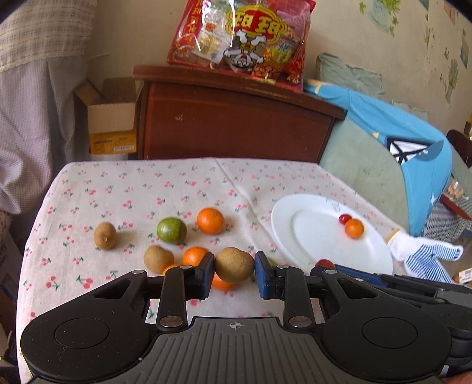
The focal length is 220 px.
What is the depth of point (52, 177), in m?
0.347
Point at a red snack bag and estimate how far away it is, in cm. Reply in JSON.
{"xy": [256, 39], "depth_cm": 43.3}
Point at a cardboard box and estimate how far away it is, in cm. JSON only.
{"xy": [112, 110], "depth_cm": 42.6}
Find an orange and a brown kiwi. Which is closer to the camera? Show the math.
Orange: pixel (210, 220), depth ~ 25.0 cm
Brown kiwi: pixel (233, 263), depth ~ 13.7 cm
Comparison: 13.7 < 25.0
Answer: brown kiwi
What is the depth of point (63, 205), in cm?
22.6
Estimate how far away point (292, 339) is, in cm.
5.2
